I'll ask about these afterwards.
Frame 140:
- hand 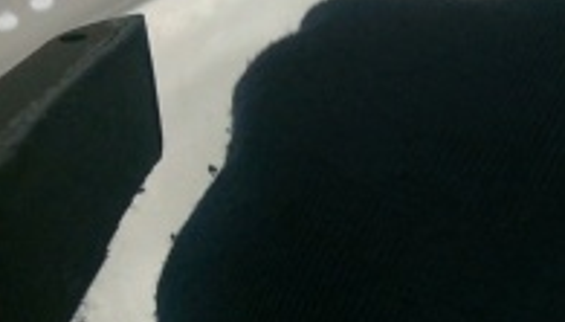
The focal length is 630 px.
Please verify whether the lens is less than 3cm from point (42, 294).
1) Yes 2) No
2) No
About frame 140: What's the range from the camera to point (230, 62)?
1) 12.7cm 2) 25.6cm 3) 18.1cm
2) 25.6cm
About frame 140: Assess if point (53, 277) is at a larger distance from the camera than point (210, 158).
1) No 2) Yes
1) No
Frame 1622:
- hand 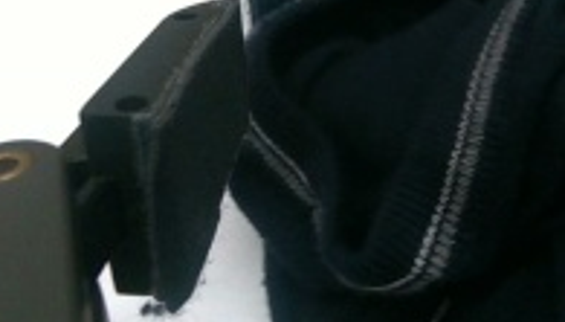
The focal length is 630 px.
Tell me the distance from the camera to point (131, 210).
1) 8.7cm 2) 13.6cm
1) 8.7cm
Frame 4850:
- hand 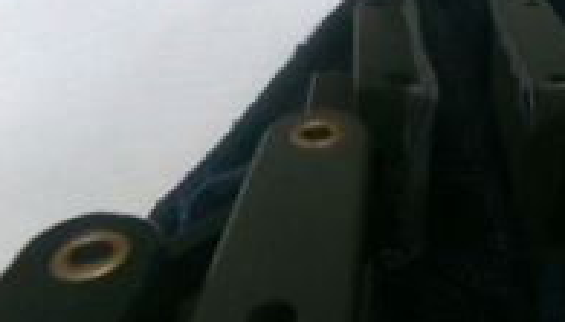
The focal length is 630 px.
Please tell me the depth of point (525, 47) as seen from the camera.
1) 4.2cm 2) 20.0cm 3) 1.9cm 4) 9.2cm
4) 9.2cm
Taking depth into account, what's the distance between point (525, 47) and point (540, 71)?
0.9cm.
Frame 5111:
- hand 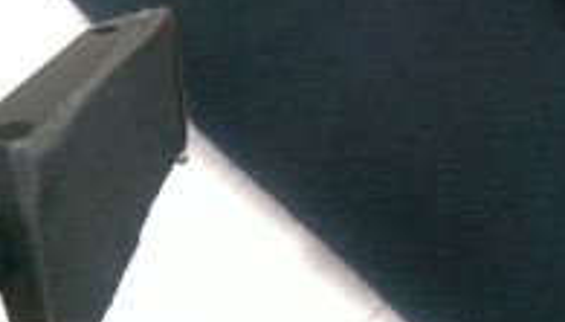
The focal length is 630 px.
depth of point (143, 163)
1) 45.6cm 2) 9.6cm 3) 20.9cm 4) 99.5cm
2) 9.6cm
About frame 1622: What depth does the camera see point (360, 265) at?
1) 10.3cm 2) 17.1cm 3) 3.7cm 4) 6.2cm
2) 17.1cm
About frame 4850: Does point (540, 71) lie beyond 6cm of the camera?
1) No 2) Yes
2) Yes
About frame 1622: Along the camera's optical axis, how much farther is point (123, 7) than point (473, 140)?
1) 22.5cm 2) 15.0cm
2) 15.0cm
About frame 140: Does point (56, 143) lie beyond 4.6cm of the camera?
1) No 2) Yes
2) Yes
